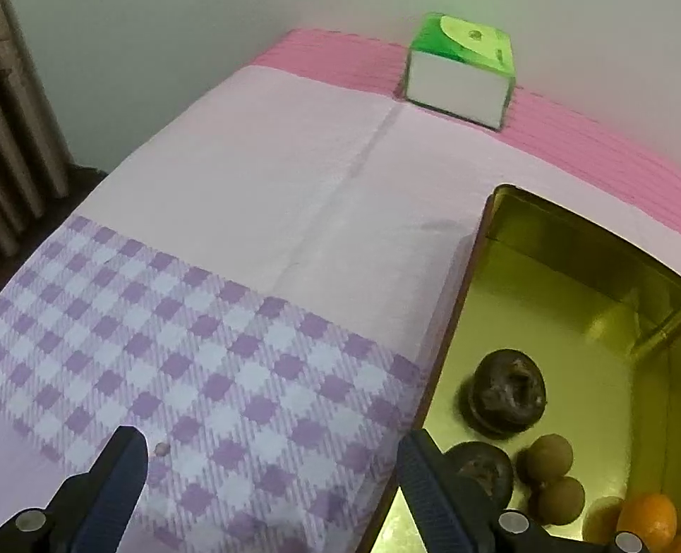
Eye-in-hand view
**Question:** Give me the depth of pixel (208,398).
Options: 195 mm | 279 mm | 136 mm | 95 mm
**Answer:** 195 mm

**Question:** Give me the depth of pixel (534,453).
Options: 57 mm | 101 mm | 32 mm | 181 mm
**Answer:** 181 mm

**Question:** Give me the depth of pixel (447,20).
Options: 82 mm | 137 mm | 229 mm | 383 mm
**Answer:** 383 mm

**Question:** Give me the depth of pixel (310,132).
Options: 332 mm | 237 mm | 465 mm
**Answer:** 332 mm

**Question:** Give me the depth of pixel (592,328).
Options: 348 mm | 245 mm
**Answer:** 245 mm

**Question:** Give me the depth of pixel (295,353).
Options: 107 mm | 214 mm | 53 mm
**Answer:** 214 mm

